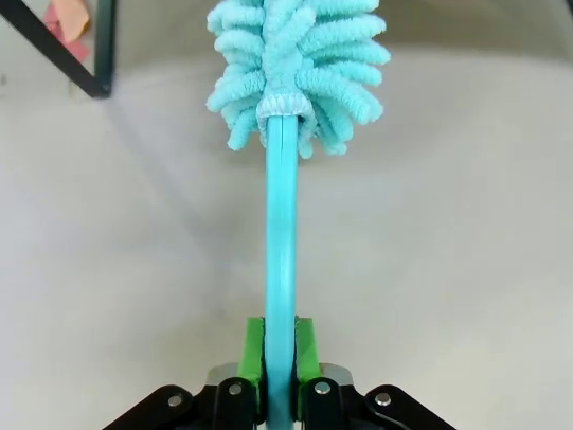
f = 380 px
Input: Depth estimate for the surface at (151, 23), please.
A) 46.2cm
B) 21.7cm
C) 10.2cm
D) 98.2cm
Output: B
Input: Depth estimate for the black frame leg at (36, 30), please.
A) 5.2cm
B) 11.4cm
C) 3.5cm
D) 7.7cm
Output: B
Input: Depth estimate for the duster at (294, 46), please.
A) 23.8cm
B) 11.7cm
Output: B
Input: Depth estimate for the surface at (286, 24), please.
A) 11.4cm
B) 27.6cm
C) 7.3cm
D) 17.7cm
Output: A
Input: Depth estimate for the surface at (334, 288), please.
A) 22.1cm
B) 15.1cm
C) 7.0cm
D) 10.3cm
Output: A
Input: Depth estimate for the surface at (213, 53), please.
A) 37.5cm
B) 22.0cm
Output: B
